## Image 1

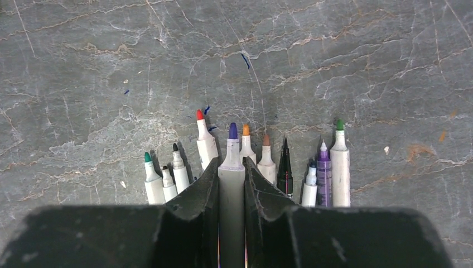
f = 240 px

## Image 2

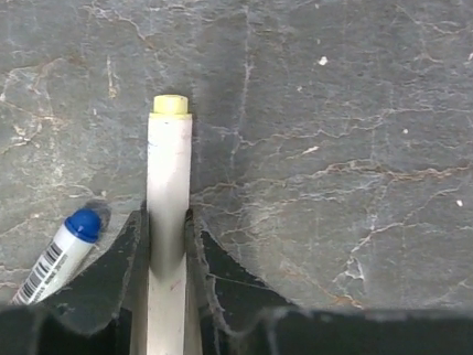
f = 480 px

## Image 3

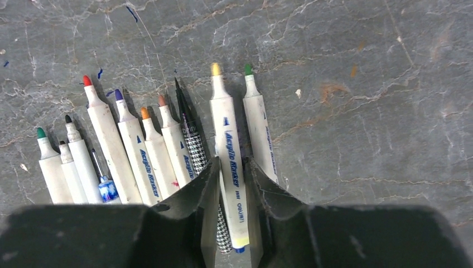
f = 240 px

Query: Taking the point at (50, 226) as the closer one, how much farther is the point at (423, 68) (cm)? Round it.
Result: 12
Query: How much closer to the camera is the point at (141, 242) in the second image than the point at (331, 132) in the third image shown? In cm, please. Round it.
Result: 5
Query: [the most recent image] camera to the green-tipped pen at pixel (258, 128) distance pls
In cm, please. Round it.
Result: 15
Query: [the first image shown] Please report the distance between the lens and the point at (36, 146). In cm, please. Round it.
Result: 18
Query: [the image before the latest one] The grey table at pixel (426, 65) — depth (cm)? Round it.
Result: 15
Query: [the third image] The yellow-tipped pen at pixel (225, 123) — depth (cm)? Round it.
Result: 14
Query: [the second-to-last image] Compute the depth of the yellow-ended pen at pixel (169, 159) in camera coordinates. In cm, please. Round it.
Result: 14
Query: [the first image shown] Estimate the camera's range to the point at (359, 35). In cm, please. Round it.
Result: 16
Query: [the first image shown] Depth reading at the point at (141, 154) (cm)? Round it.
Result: 17
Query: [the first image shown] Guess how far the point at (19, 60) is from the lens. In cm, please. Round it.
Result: 17
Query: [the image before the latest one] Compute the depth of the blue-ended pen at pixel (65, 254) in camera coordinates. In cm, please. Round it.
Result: 14
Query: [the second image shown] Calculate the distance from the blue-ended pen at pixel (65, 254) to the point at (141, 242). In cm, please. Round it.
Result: 4
